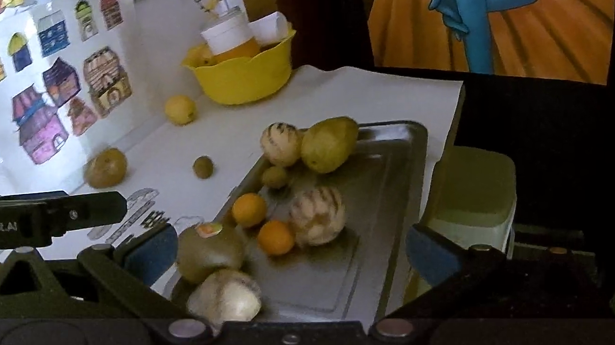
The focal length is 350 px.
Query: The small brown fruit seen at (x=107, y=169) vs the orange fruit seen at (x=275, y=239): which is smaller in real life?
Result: The orange fruit.
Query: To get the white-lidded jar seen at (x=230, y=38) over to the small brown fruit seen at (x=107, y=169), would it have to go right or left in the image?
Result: Left.
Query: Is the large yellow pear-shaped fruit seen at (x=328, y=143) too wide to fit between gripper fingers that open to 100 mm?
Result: Nope.
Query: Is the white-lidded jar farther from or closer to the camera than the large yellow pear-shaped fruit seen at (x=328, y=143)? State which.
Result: Farther.
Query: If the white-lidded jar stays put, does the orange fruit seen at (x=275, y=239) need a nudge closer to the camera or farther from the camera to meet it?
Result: Farther.
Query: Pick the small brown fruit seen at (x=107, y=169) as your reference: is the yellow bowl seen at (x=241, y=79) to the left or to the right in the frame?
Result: Right.
